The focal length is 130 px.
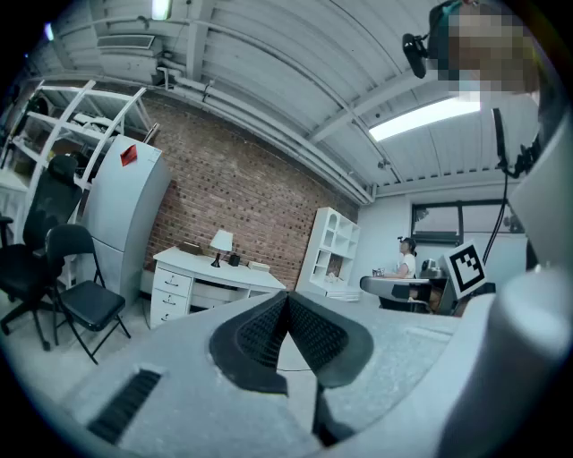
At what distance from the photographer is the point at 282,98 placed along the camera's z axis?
145.4 cm

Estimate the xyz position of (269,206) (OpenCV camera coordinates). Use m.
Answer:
(-0.230, -0.219, 1.883)

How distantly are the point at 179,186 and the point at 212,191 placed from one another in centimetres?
40.7

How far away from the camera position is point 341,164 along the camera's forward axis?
2279 millimetres

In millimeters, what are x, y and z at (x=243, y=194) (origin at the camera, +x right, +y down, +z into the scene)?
(-565, -356, 1704)

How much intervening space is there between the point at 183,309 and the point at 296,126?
265.4 centimetres

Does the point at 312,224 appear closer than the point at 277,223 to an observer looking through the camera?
No

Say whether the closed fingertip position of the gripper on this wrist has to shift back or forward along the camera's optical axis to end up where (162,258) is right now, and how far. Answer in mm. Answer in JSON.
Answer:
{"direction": "forward", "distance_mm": 700}

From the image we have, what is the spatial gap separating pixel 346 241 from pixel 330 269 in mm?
596

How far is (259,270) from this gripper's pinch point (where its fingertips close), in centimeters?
166.2

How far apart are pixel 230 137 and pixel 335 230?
2056 mm

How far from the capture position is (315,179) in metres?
2.305

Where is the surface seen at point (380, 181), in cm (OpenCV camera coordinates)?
(191.3, -82.8, 237.4)

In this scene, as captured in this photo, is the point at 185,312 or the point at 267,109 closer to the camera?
the point at 185,312

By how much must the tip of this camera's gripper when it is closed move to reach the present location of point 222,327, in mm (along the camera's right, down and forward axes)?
(-38, -3, -59)

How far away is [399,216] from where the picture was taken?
6.695 ft

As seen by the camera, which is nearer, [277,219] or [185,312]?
[185,312]

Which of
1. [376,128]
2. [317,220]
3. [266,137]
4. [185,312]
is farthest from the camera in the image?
[317,220]

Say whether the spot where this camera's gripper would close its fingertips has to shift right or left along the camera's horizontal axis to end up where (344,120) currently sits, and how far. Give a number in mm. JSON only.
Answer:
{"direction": "right", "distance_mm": 702}

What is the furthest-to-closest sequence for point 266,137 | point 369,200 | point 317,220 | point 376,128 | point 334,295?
1. point 369,200
2. point 317,220
3. point 266,137
4. point 334,295
5. point 376,128

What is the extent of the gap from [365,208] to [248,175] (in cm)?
248.2

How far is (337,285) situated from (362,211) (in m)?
1.758

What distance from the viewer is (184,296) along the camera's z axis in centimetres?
88.1

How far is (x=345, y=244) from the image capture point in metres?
2.207

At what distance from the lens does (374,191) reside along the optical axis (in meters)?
2.480

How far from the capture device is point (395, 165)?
6.023 feet

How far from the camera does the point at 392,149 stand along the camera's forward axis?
1601 millimetres
